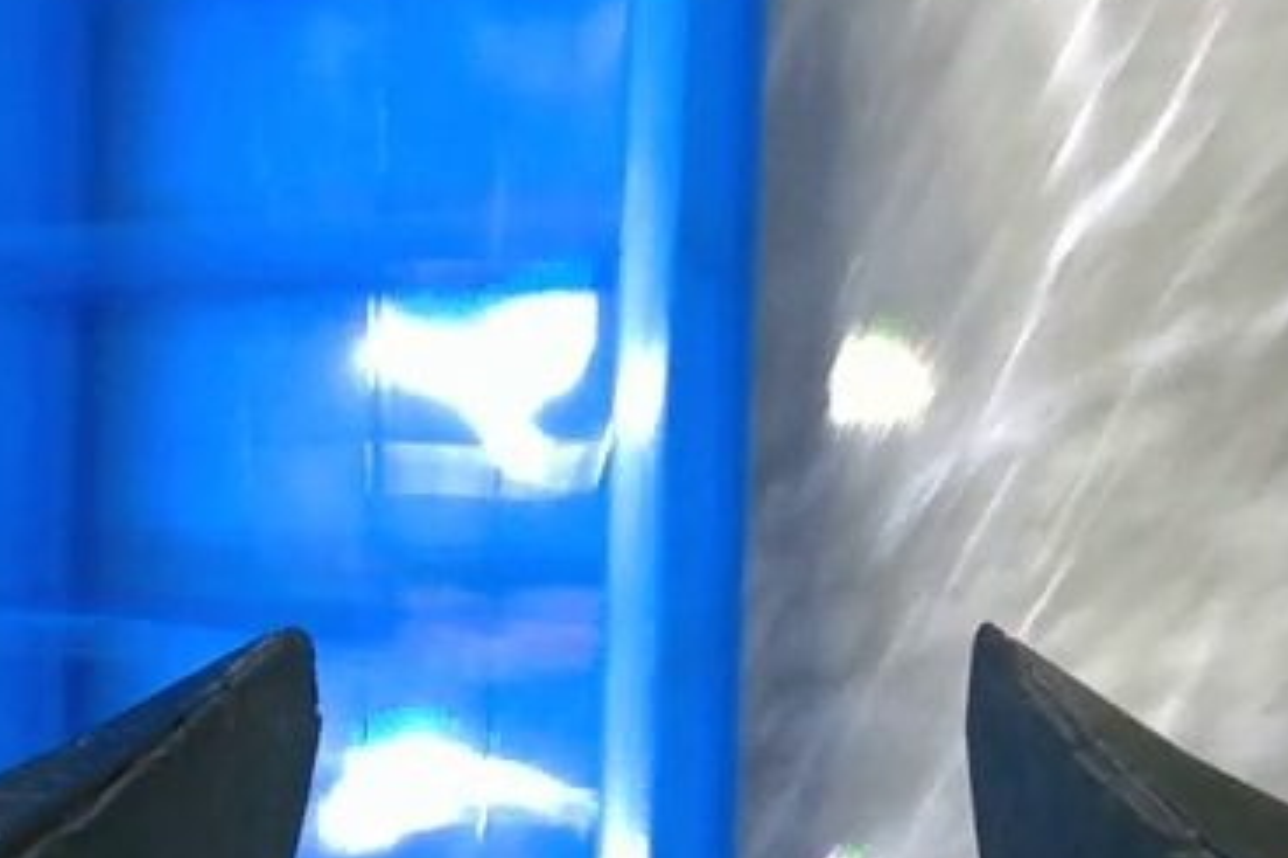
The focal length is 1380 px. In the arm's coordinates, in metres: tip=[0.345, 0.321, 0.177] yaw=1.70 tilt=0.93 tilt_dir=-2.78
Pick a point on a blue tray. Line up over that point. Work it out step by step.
Blue tray: pixel (271, 176)
Spot straight below the gripper: (890, 595)
Error right in the image: about -0.156 m
Error up in the image: about 0.105 m
Image right, in the arm's axes = (cos(yaw), sin(yaw)) = (cos(1.70), sin(1.70)) = (-0.129, 0.992)
Image up, in the arm's axes = (-sin(yaw), cos(yaw)) = (-0.992, -0.129)
Move = error right * image right + error up * image up = -0.156 * (-0.129, 0.992) + 0.105 * (-0.992, -0.129) = (-0.084, -0.168) m
Target = tip + move = (0.345, 0.321) + (-0.084, -0.168) = (0.261, 0.153) m
Distance to move = sqrt((-0.084)^2 + (-0.168)^2) = 0.188 m
Lined up to begin with (within 0.02 m)? 0.188 >= 0.02, so no
